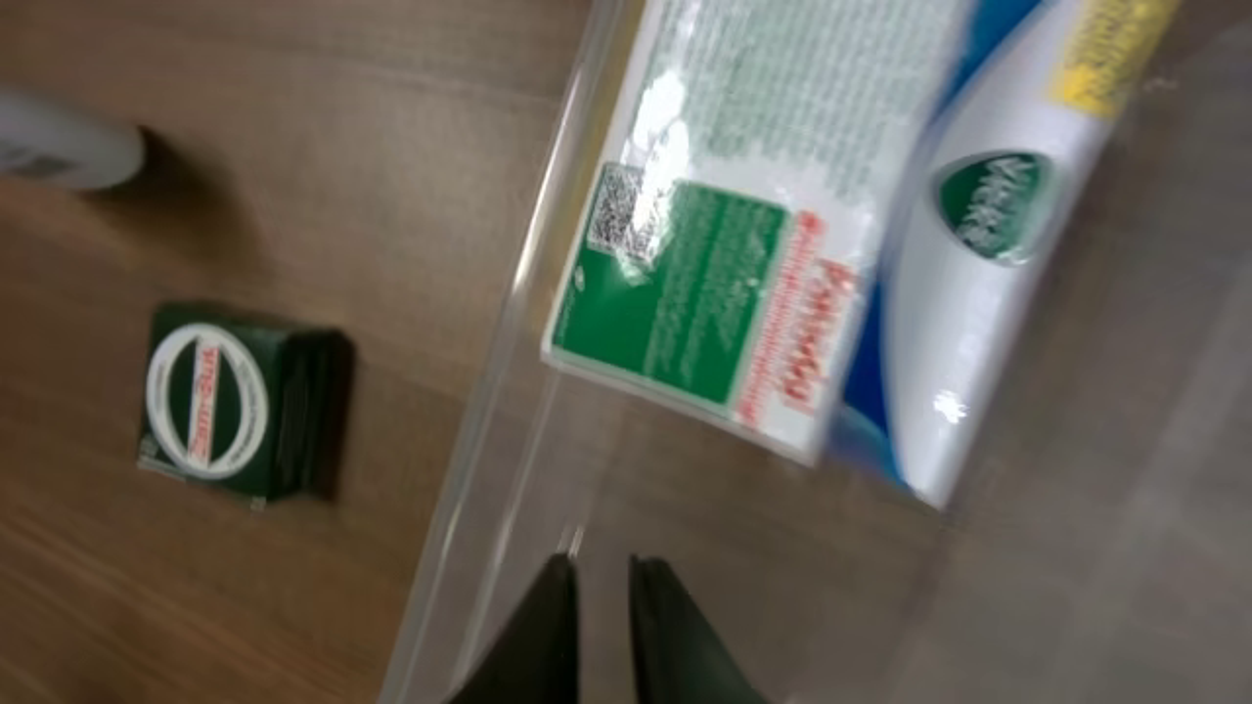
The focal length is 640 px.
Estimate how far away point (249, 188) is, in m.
0.255
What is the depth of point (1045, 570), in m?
0.187
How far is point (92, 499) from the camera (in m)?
0.284
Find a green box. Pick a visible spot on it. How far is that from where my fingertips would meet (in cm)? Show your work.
Where the fingertips would meet: at (619, 582), depth: about 9.5 cm
Green box: at (245, 368), depth: about 22.7 cm
Ahead = object depth - fingertip depth = 22.7 - 9.5 = 13.2 cm
Right of the fingertips: about -13.4 cm
Down from the fingertips: about -2.8 cm
Straight-line distance = sqrt(ahead^2 + right^2 + down^2) = sqrt(13.2^2 + (-13.4)^2 + (-2.8)^2) = 19.0 cm
